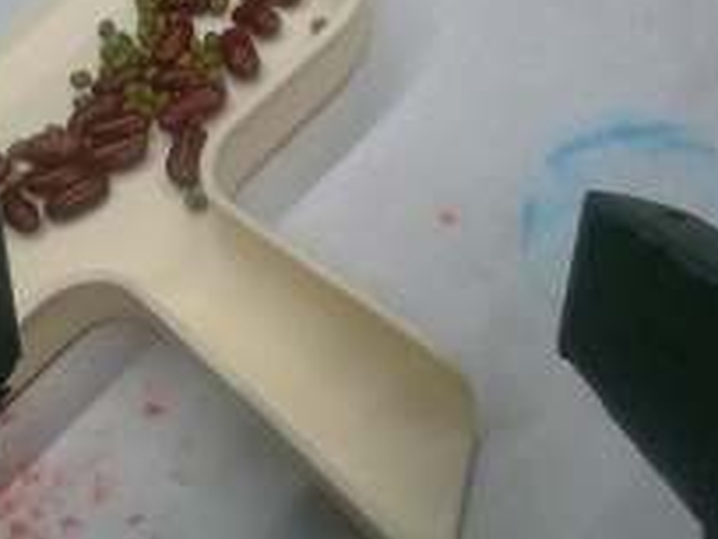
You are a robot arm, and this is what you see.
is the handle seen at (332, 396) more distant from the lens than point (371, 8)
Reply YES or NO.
NO.
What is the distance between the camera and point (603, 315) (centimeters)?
I'd say 9.8 centimeters.
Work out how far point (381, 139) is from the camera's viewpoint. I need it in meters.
It's 0.169 meters away.
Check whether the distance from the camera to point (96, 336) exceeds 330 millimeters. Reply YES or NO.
NO.
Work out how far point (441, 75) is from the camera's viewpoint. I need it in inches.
Depth: 6.9 inches.
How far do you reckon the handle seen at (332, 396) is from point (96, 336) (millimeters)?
They're about 52 millimeters apart.
